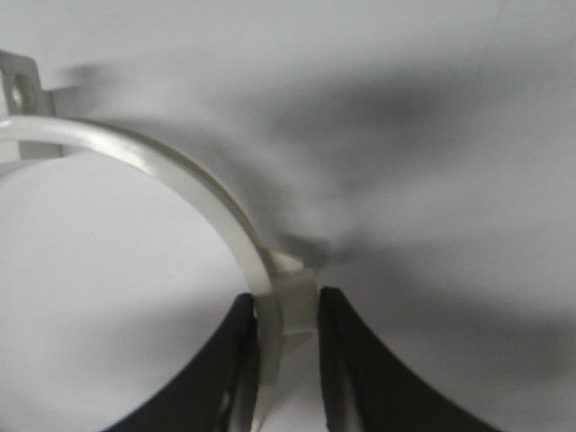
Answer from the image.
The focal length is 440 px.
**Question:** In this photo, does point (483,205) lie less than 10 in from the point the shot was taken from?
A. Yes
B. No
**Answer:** A.

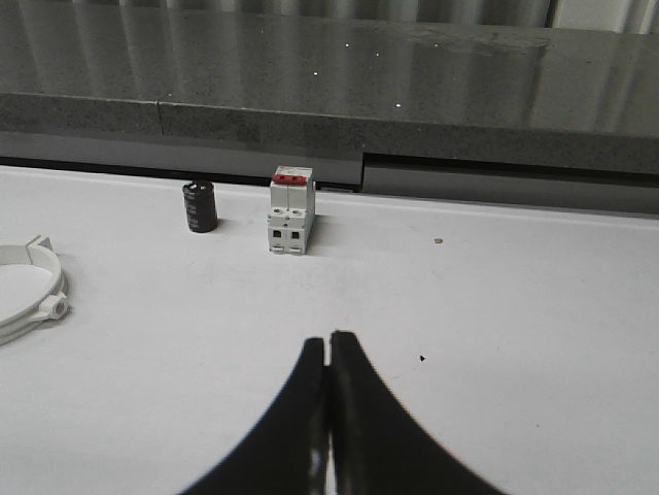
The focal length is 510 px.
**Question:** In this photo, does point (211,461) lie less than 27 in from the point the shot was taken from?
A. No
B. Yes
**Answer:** B.

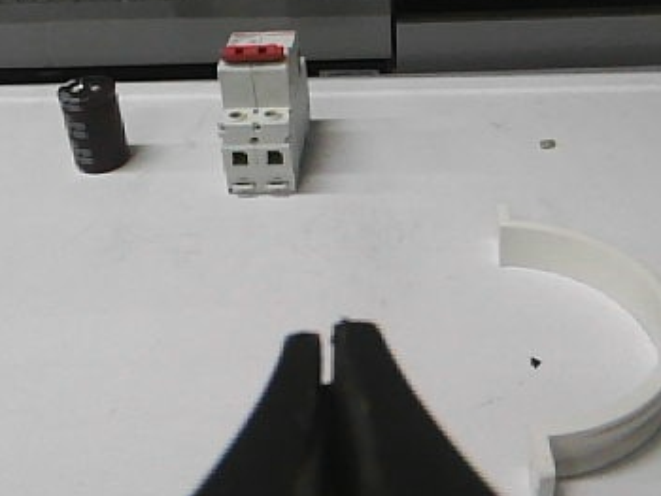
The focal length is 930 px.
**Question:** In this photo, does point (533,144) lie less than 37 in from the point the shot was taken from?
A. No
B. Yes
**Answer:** B.

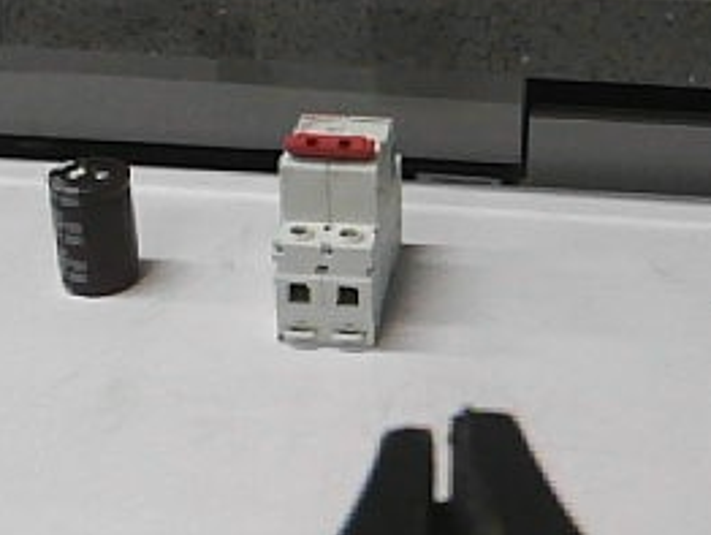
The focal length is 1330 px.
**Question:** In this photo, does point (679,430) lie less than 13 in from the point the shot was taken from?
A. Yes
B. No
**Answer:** B.

